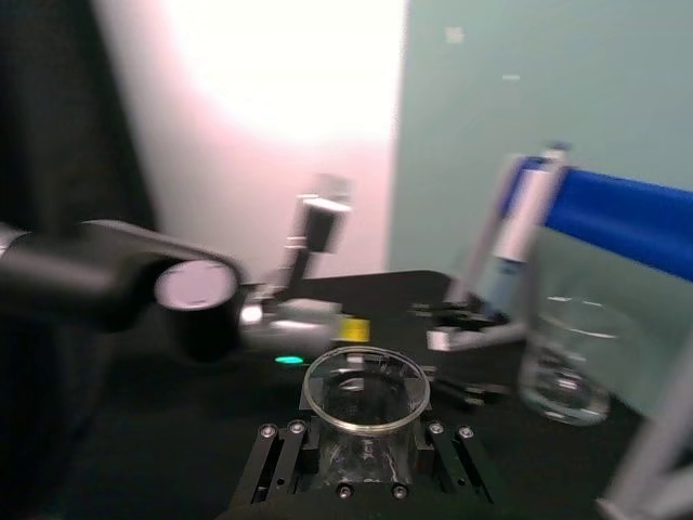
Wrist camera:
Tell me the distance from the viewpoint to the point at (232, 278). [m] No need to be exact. 0.37 m
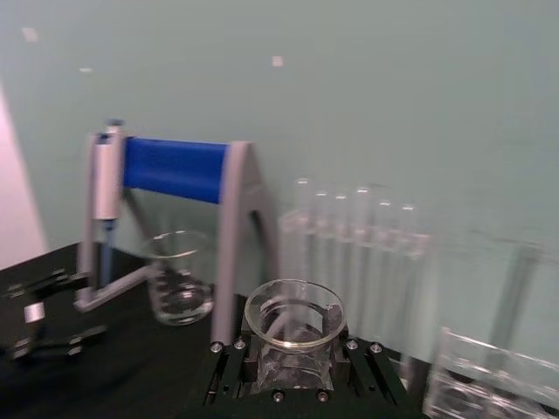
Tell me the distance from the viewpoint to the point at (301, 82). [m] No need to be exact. 0.41 m
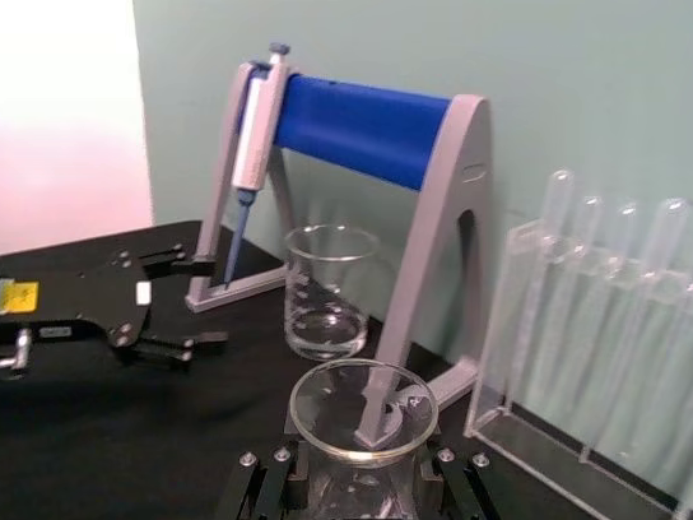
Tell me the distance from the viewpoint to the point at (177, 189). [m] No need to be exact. 0.97 m
